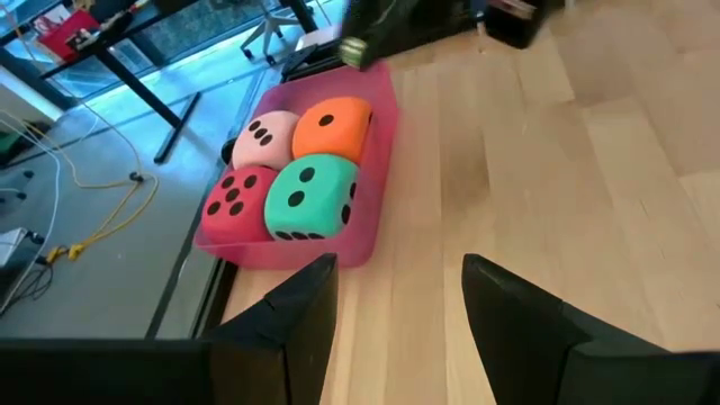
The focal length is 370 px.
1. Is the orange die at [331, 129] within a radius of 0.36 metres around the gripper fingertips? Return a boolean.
true
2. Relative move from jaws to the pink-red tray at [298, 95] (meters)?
0.096 to the left, 0.029 up and 0.399 forward
